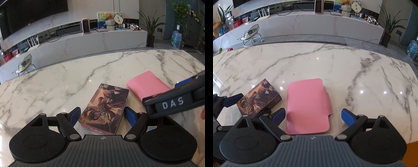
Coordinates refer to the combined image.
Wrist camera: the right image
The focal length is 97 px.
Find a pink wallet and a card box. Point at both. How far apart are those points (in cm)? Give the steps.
Pink wallet: at (308, 106), depth ≈ 15.7 cm
Card box: at (259, 98), depth ≈ 15.9 cm
Offset in the image plane ≈ 9.4 cm
Depth offset = 15.9 - 15.7 = 0.2 cm
Total distance = sqrt(offset in the image plane^2 + depth offset^2) = sqrt(9.4^2 + 0.2^2) = 9.4 cm
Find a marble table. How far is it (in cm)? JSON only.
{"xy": [341, 66], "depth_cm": 24.5}
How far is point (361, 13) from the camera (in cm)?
100.2
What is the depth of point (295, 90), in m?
0.179
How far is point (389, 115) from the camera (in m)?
0.164
